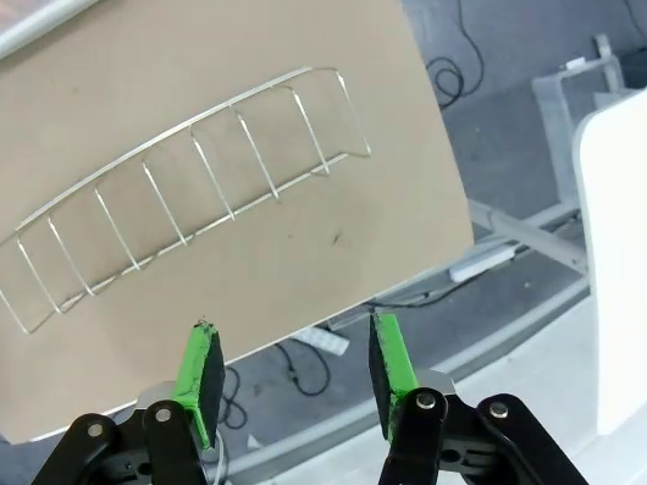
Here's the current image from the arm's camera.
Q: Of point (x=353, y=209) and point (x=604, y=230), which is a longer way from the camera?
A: Point (x=604, y=230) lies farther out.
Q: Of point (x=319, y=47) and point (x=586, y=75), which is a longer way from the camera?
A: Point (x=586, y=75) lies farther out.
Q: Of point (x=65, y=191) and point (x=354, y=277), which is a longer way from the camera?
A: Point (x=354, y=277) lies farther out.
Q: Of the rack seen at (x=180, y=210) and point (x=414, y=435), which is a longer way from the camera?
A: The rack seen at (x=180, y=210) lies farther out.
